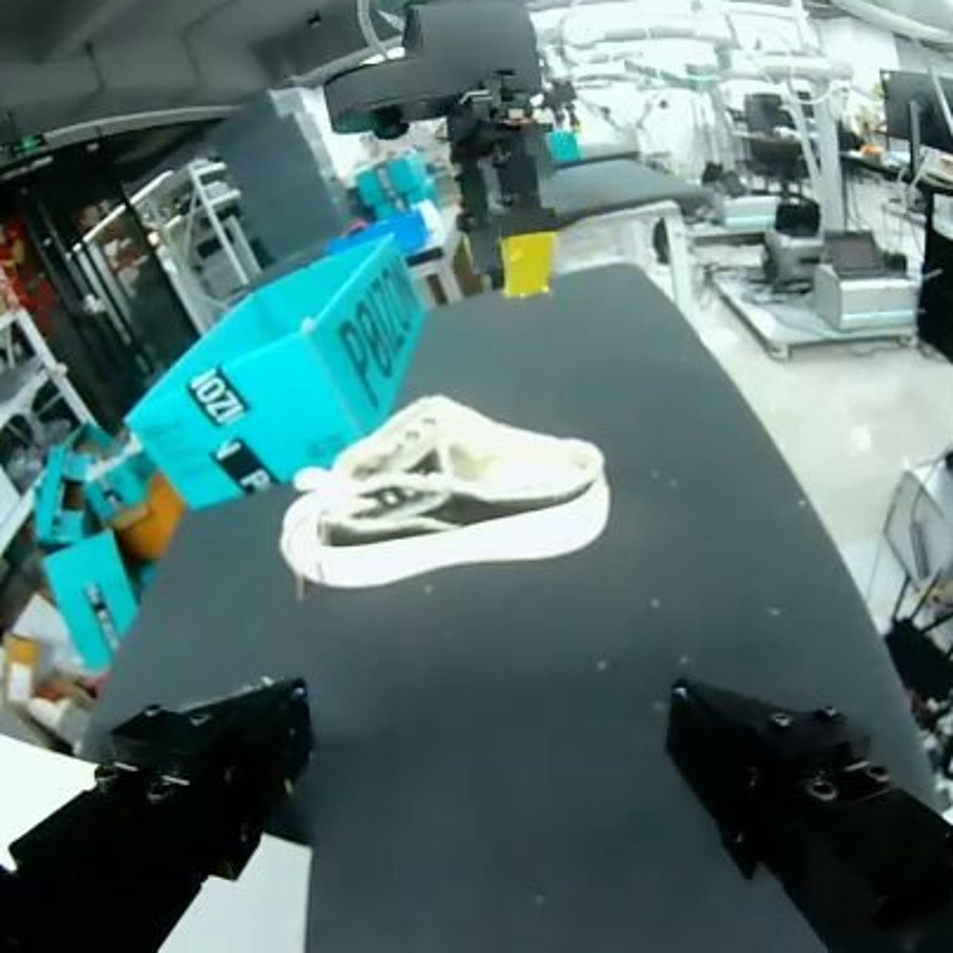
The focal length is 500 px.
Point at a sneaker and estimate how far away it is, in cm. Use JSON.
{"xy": [450, 488], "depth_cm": 31.8}
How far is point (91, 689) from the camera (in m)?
1.24
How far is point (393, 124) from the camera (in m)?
0.20
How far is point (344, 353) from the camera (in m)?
0.47
